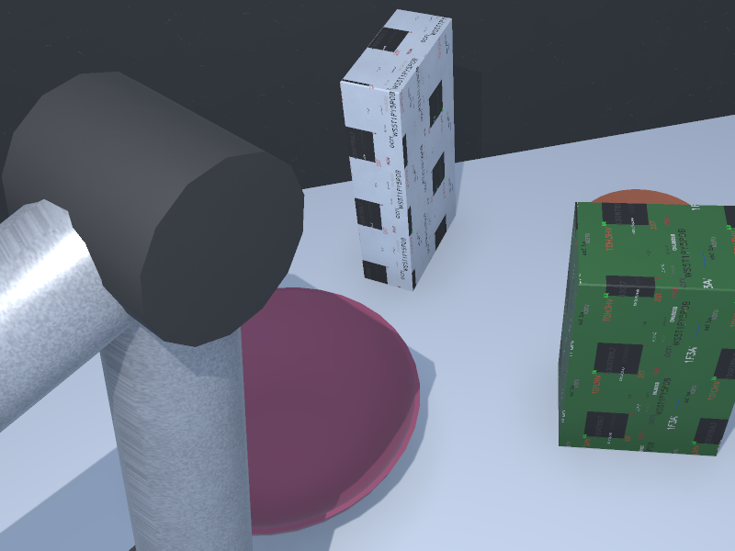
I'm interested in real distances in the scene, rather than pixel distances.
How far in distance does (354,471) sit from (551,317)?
18.7 centimetres

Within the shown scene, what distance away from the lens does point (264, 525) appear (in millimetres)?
540

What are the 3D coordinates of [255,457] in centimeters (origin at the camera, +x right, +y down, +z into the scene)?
(-7.1, 11.7, 59.4)

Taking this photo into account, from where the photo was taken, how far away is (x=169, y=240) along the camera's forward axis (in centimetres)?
21.8

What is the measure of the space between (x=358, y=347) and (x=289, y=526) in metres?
0.149

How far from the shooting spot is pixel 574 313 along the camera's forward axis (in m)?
0.492

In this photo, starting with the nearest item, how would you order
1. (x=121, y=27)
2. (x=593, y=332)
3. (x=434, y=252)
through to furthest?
1. (x=593, y=332)
2. (x=434, y=252)
3. (x=121, y=27)

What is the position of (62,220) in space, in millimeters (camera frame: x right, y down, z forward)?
(-76, -14, 230)

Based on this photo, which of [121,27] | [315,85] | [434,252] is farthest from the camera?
[315,85]

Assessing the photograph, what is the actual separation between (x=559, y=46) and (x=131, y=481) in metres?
0.737

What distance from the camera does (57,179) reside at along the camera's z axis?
232 millimetres

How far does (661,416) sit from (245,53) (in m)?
0.520

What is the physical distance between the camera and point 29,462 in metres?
0.611

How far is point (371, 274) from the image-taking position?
692 mm

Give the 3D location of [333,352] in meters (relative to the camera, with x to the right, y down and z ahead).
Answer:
(-0.023, 0.052, 0.632)

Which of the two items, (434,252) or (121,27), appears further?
(121,27)

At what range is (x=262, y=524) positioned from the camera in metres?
0.542

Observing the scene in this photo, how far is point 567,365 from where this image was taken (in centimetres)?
53.4

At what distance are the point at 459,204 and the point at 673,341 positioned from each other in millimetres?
281

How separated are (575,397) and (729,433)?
0.373 feet

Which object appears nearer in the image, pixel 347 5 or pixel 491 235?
pixel 491 235

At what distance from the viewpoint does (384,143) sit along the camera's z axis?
1.942 feet

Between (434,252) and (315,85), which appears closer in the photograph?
(434,252)
